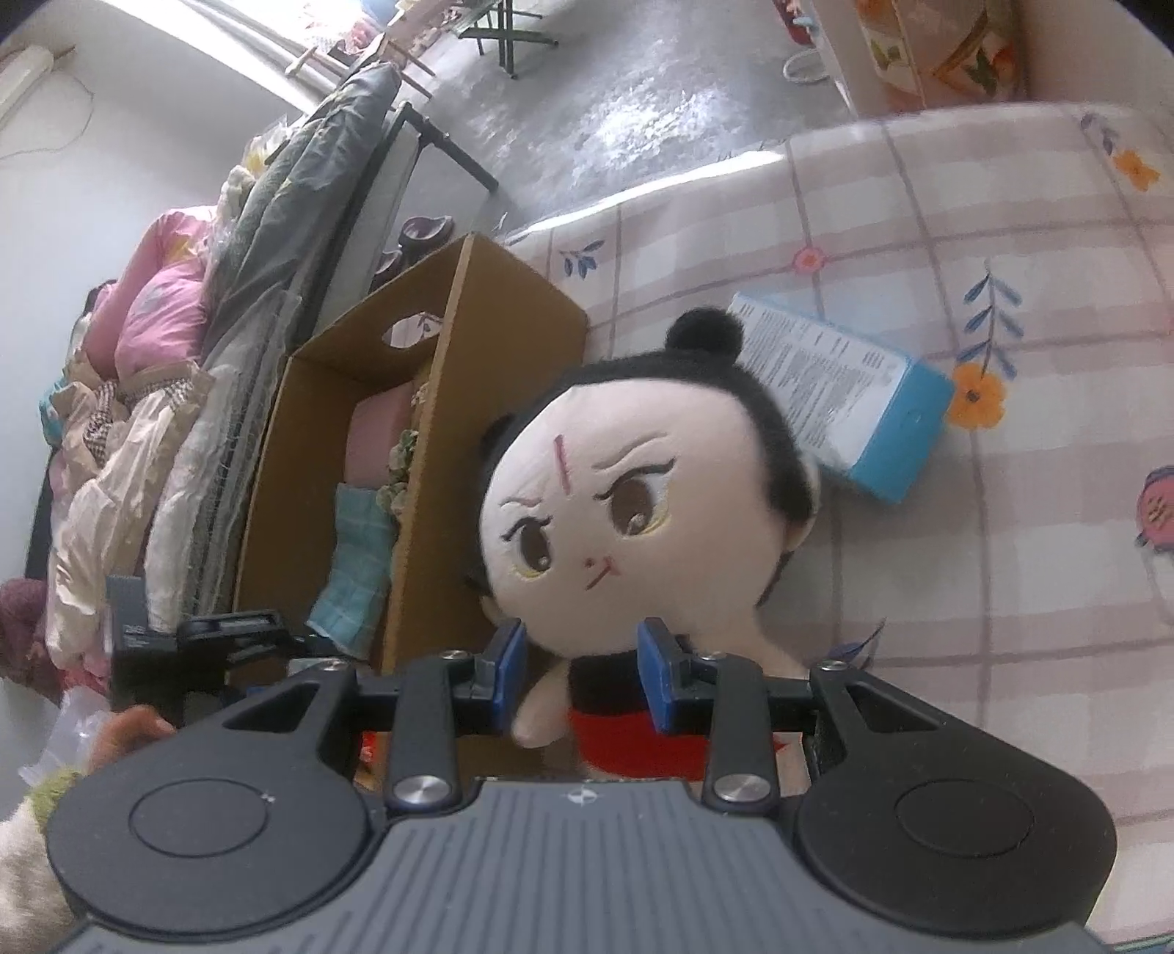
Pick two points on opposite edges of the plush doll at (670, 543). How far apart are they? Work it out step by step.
True size ≈ 12.9 cm
Endpoints: (480, 537), (796, 547)
Size in the image = √((796 - 480)² + (547 - 537)²) = 316 px
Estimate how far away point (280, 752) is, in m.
0.06
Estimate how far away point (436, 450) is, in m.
0.26
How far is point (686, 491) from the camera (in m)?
0.18
